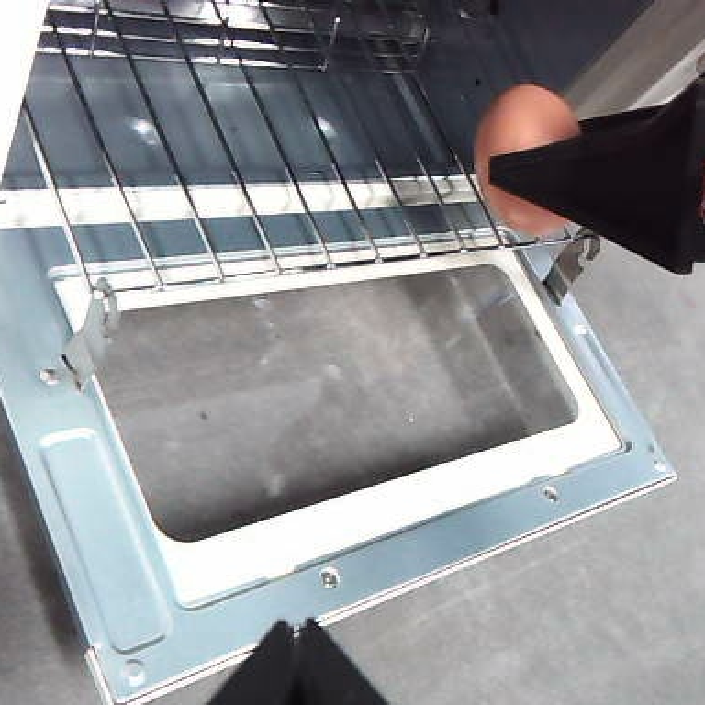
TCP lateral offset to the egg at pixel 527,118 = 9.3 centimetres right
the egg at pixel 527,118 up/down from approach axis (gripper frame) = 7.5 centimetres up
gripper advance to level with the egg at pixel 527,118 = 26.2 centimetres
